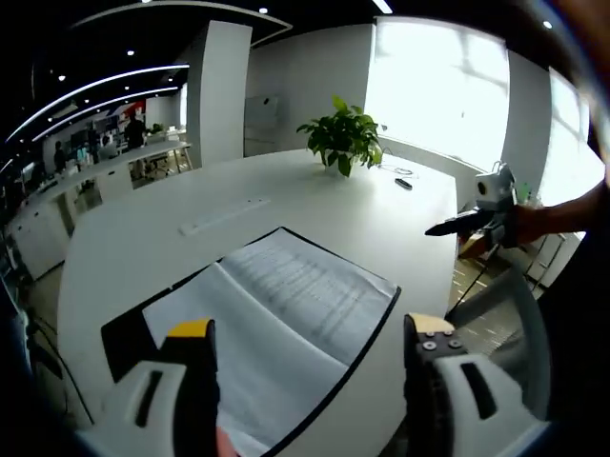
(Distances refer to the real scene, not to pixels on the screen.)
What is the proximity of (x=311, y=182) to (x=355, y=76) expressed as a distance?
7.230ft

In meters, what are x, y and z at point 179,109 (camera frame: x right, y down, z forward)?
(-4.409, -4.109, 4.927)

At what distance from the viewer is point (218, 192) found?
667 millimetres

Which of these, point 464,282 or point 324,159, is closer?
point 324,159

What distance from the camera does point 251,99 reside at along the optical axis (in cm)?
290.0

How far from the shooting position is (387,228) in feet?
1.759

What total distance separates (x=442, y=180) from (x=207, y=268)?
5.049 feet

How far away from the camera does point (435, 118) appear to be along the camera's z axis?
169.9 cm

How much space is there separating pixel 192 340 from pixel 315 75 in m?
3.140

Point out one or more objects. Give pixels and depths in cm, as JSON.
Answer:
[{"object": "folder", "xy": [285, 304], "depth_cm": 29.6}, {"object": "potted plant", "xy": [345, 141], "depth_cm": 77.7}]

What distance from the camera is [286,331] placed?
0.837 ft

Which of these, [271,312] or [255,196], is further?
[255,196]

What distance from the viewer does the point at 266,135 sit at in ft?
10.373

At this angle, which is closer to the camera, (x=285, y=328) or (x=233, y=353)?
(x=233, y=353)

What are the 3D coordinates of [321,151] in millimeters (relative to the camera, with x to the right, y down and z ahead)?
(59, -332, 824)

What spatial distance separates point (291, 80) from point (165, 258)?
10.453ft

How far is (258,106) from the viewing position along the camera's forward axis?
2.879 meters

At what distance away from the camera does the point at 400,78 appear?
170.4 centimetres
